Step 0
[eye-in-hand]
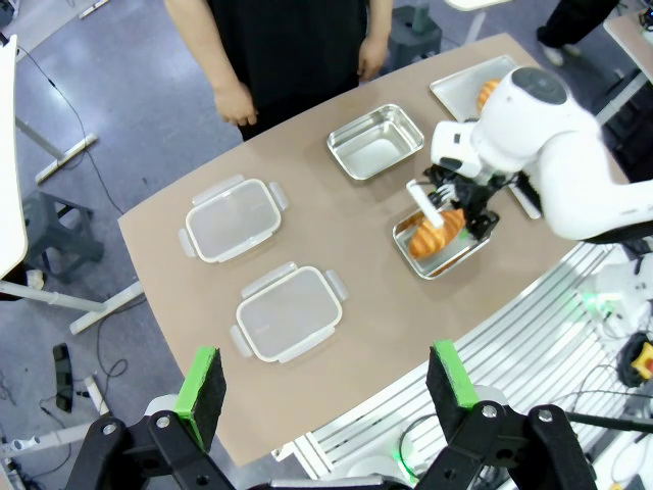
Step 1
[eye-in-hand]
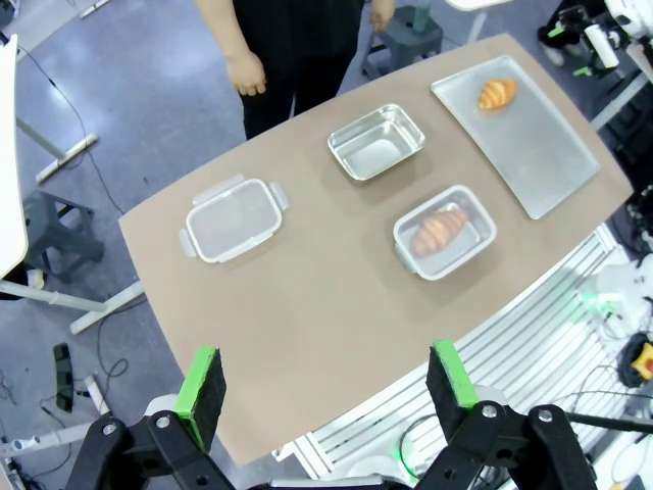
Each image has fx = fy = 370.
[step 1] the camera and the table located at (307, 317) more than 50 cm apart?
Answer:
Yes.
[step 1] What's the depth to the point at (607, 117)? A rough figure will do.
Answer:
Approximately 134 cm.
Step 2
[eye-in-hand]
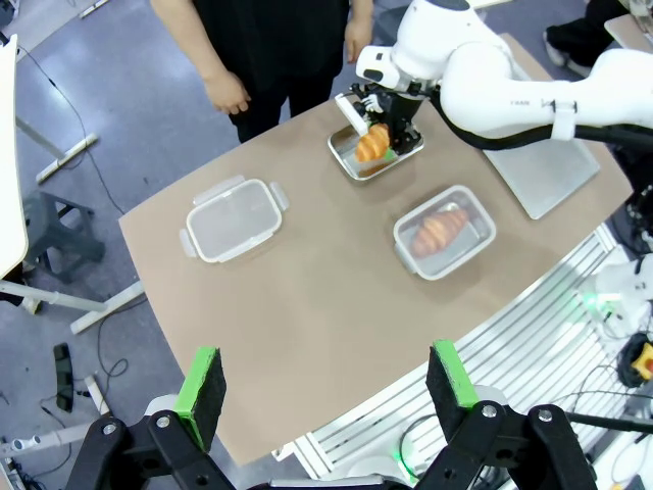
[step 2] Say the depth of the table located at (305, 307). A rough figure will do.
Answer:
Approximately 71 cm.
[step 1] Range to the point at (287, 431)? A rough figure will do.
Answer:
Approximately 65 cm.
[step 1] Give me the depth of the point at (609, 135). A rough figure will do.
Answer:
Approximately 183 cm.
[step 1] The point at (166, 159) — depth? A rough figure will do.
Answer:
Approximately 179 cm.
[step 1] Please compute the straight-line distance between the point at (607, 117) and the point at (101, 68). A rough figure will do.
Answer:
Approximately 303 cm.
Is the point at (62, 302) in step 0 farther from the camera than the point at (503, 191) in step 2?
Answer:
Yes.
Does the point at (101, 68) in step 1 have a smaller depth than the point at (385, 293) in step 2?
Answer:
No.
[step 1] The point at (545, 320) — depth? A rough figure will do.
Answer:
Approximately 82 cm.
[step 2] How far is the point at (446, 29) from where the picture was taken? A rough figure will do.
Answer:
Approximately 43 cm.
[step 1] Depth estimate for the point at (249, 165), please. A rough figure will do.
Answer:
Approximately 78 cm.
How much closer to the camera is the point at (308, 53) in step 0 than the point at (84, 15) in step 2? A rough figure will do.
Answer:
141 cm.
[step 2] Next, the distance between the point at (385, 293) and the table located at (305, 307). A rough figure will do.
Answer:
Approximately 16 cm.
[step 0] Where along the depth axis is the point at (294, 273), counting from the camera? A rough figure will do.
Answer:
Approximately 72 cm.
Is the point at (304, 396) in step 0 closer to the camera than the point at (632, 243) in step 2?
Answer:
Yes.
